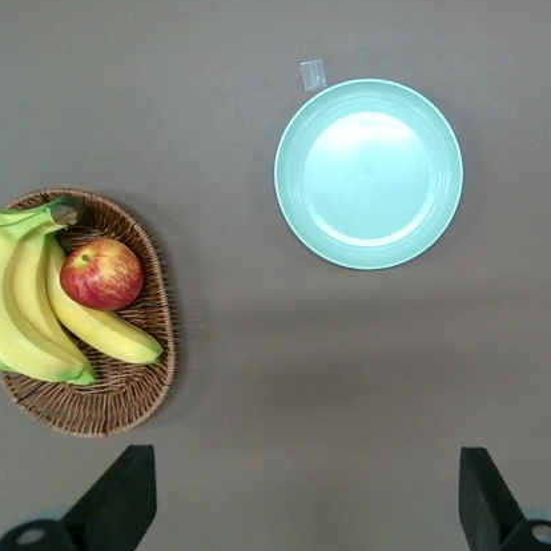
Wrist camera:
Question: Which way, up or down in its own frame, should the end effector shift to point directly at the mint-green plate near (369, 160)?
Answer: Move the gripper up.

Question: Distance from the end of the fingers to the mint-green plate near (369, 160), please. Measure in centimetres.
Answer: 43.4 cm.

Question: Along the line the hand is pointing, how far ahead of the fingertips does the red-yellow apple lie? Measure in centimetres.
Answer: 36.2 cm along the approach axis.

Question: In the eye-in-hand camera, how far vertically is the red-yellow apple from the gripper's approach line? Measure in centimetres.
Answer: Moving 1.9 cm up aligns it.

